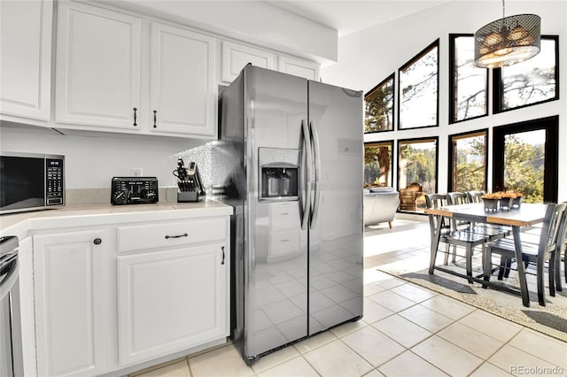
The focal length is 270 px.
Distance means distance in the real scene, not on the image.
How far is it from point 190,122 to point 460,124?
20.0ft

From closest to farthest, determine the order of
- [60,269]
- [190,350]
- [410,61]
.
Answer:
[60,269], [190,350], [410,61]

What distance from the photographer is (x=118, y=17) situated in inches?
69.5

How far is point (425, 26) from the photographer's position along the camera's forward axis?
628 centimetres

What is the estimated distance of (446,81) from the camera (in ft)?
20.1

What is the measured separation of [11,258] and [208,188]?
1476 mm

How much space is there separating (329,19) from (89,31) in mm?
1942

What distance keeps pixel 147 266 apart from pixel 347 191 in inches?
53.6

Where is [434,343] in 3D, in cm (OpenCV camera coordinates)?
(103, 106, 181)

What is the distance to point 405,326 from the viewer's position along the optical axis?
202 centimetres

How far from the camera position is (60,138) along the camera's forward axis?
1.89 metres

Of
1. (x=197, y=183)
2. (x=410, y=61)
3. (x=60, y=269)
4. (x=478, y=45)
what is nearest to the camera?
(x=60, y=269)

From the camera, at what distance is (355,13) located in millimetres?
2500

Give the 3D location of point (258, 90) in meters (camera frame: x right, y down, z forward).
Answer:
(-0.15, -0.57, 1.56)

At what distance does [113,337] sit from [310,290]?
1.16 metres

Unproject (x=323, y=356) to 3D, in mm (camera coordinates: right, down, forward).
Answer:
(256, 1068, 1696)

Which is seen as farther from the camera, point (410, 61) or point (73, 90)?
point (410, 61)

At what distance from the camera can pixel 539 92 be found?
4.56 meters

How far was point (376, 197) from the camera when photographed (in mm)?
5156

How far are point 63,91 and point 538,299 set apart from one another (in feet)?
13.2

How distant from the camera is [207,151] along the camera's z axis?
2357 millimetres

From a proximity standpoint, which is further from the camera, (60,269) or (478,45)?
(478,45)

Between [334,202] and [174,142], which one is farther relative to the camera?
[174,142]
